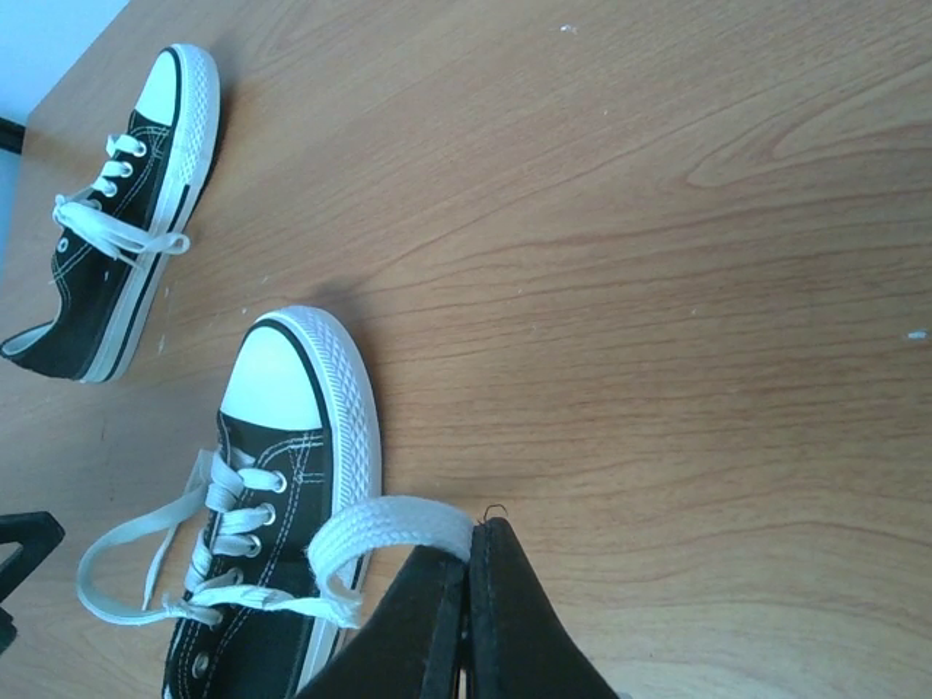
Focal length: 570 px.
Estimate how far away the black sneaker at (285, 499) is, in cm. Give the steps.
Real size ≈ 13.4 cm
Edge pixels: (166, 662), (369, 386)
Size in the image = √((369 - 166)² + (662 - 386)²) = 343 px
Distance = focal length · real size / size in the image = 570 · 13.4 / 343 = 22.3 cm
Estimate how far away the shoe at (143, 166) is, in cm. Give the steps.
Real size ≈ 24.8 cm
Edge pixels: (63, 378), (189, 45)
Size in the image = √((189 - 63)² + (378 - 45)²) = 356 px
Distance = focal length · real size / size in the image = 570 · 24.8 / 356 = 39.7 cm
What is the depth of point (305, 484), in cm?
23.6
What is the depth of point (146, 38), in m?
0.519
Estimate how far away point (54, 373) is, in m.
0.406
